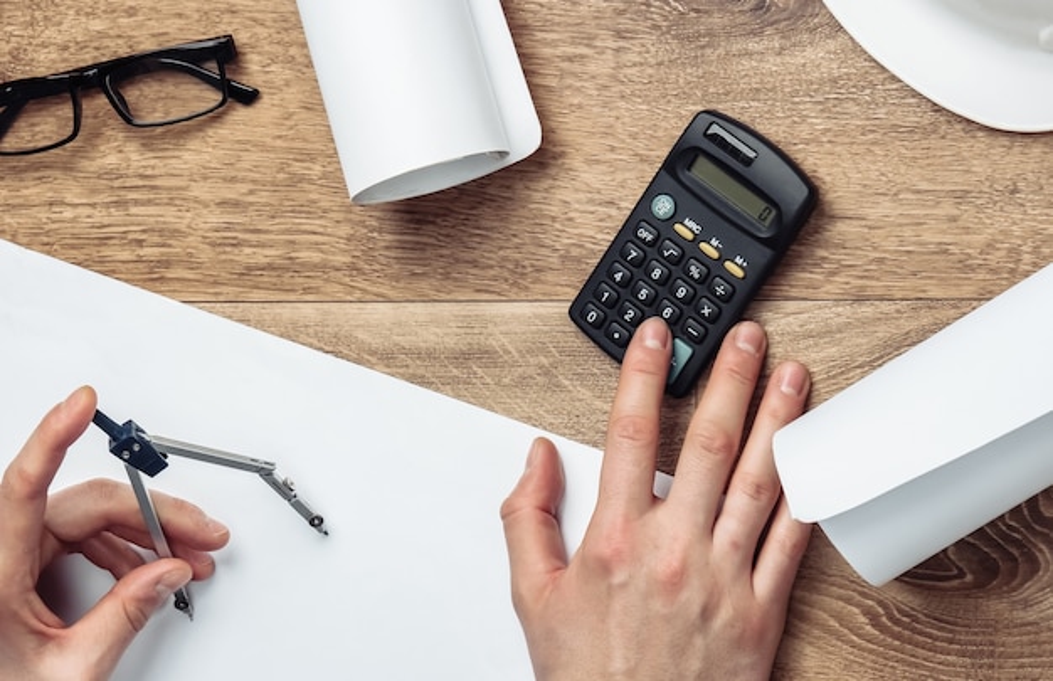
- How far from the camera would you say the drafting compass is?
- ~66 cm.
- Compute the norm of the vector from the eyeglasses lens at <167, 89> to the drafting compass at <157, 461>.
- ~16 cm.
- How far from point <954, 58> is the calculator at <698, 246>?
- ~12 cm.
